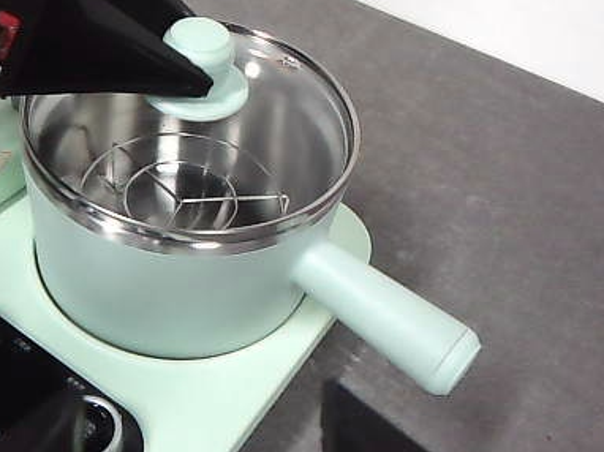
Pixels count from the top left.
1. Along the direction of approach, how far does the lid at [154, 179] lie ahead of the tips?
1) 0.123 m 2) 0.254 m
2
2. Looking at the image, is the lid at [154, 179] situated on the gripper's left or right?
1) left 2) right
1
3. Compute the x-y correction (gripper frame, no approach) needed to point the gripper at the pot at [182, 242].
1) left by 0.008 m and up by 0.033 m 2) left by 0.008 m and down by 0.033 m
2
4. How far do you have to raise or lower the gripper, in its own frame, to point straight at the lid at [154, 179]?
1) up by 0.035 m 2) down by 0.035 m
2
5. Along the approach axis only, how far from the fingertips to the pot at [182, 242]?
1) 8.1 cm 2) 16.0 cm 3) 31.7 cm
2
